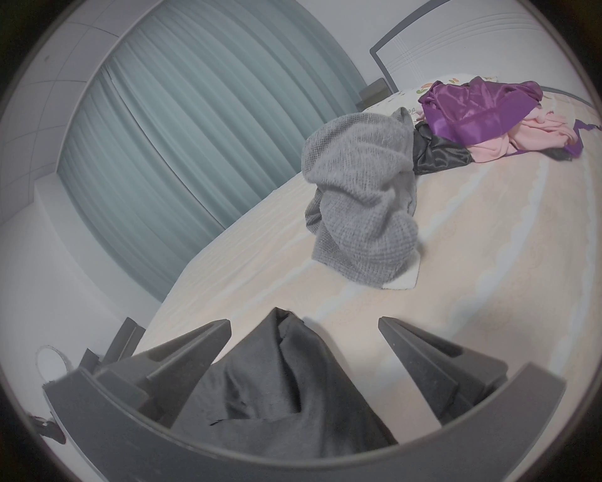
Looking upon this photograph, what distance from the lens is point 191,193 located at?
119.3cm

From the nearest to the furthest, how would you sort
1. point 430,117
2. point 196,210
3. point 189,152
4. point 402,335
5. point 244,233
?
point 402,335, point 430,117, point 244,233, point 189,152, point 196,210

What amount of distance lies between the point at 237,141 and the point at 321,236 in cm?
127.1

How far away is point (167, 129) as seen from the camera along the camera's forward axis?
910 mm

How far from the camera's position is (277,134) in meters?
1.083

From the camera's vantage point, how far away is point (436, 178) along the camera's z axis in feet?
0.559

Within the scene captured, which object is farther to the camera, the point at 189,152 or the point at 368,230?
the point at 189,152

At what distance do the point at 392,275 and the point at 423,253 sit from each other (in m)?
0.045

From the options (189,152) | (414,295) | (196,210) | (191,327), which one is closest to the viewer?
(414,295)

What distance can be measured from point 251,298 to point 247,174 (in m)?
1.196

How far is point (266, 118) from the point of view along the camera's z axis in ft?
3.332

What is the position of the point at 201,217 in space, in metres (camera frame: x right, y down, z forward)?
(-0.880, -0.215, 1.303)

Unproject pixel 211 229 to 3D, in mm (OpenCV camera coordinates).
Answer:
(-806, -111, 1367)

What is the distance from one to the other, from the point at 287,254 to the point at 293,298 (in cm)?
9.3

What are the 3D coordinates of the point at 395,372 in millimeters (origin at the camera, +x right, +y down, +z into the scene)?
(57, 78, 72)

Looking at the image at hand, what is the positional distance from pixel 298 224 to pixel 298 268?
13.1 centimetres

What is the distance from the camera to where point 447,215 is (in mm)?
126

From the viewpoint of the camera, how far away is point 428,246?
0.392 feet

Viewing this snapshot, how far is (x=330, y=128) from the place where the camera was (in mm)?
184

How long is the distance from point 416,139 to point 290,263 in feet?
0.886

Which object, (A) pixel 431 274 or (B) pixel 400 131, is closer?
(A) pixel 431 274

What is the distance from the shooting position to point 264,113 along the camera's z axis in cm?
99.5

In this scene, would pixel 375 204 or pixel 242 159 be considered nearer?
pixel 375 204
